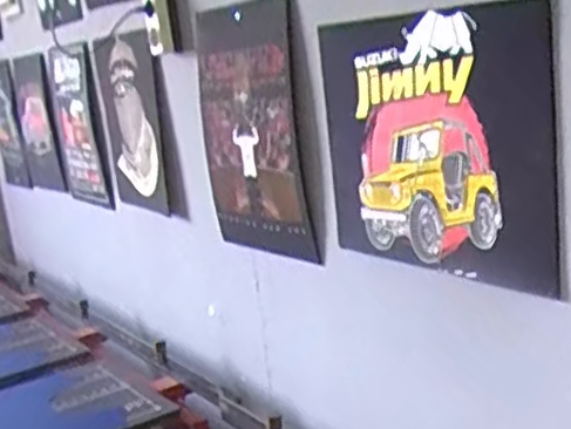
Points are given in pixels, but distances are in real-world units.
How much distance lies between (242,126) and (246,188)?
0.101 m

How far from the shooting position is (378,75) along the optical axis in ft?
3.159

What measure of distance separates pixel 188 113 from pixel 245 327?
1.337 feet

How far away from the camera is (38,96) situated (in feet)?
7.276

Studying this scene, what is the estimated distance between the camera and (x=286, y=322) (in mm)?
1366

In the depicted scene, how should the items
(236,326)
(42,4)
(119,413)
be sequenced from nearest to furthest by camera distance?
(119,413), (236,326), (42,4)

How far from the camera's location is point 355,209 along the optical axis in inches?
43.36

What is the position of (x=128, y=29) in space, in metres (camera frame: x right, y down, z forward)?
(-0.277, -0.326, 1.403)

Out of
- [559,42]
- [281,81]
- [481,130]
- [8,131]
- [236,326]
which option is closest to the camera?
[559,42]

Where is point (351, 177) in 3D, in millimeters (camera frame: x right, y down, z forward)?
(92, -52, 1089)

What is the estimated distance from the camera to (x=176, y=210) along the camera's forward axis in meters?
1.580

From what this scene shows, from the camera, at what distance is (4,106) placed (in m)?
2.177

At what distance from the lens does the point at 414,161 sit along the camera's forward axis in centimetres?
93.8

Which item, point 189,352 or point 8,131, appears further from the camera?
point 8,131

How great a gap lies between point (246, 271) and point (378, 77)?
1.779 ft

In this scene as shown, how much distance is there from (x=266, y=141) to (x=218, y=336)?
1.585 ft

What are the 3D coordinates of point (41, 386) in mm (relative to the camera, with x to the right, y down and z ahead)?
(-504, 355, 1627)

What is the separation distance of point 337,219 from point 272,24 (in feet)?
0.967

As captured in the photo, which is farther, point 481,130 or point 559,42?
point 481,130

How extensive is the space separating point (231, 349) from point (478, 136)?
2.556ft

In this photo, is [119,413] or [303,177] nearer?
[303,177]

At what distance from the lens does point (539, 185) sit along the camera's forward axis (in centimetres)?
80.2

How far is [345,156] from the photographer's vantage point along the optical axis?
1.075 meters
